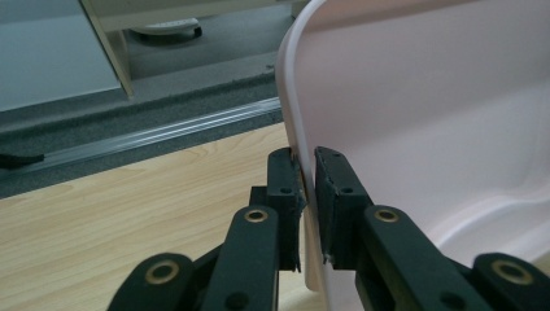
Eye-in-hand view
distance from camera to the surface at (247, 148) in m? Leave out the unit.
0.390

Need depth of the surface at (53, 92) from the camera. (in m) Leave out the unit.
1.241

The surface at (340, 267) — depth in m? Leave out the unit.
0.082

As seen in the photo, which lies farther from the camera: the surface at (223, 86) or the surface at (287, 178)?
surface at (223, 86)

What's the 3D distance the surface at (340, 267) to the surface at (287, 178) in m? Leave out the unit.
0.031

How far into the scene is the surface at (336, 207), counting from the camera in m? Leave out the unit.
0.077

What distance separates the surface at (336, 207) from the surface at (53, 92) in m? Leave out the unit.
1.564

